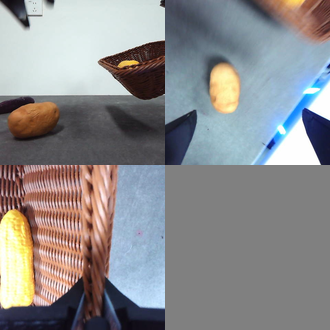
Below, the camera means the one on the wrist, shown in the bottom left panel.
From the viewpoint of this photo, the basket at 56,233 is 183 mm away.
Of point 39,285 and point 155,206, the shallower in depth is point 39,285.
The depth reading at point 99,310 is 98 mm.
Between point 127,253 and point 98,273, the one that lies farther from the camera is point 127,253.
